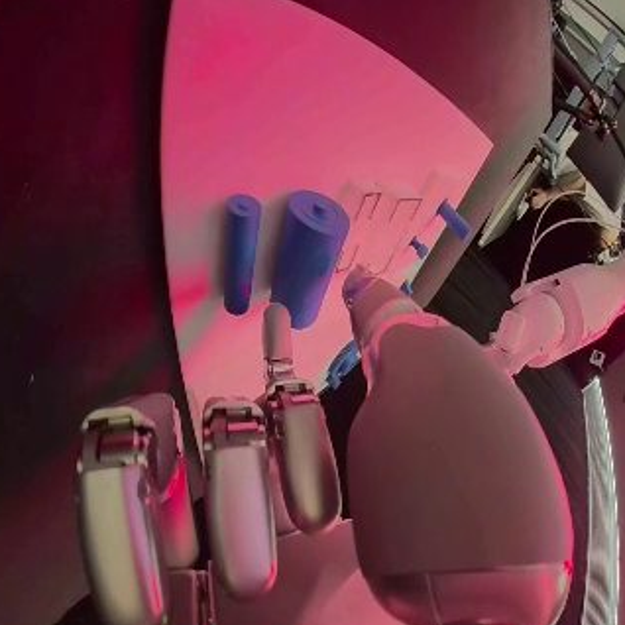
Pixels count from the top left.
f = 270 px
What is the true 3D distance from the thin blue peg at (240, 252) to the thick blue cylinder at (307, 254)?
3.3 cm

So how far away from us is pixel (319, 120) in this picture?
11.6 cm

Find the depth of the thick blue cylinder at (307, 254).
13.1 cm

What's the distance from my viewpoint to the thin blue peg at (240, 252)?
11.6 cm

